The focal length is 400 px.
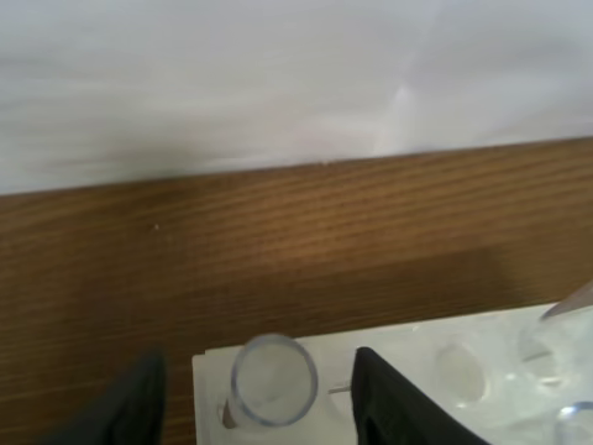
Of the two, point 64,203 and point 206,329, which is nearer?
point 206,329

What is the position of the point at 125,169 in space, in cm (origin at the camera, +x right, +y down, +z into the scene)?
(-11.2, -3.4, 25.1)

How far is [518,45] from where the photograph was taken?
0.24 m

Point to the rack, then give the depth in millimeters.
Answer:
[450,360], 210 millimeters

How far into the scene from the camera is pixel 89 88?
19.7 centimetres

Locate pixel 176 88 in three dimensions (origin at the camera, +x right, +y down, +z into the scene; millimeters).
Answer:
(-65, -72, 209)

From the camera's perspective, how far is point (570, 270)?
0.843 ft

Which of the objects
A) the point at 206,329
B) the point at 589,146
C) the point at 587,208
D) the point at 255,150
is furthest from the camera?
the point at 589,146

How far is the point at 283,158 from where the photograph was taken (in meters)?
0.27

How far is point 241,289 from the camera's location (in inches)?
8.84

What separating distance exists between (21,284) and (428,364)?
0.22 m

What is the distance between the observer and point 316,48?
20.7 cm

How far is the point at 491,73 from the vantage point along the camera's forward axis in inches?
9.81

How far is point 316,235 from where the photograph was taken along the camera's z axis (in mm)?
249

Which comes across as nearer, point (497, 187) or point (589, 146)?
point (497, 187)

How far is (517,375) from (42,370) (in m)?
0.24

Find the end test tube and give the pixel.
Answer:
[273,380]

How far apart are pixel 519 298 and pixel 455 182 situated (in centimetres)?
8.6

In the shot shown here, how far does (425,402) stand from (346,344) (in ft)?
0.46
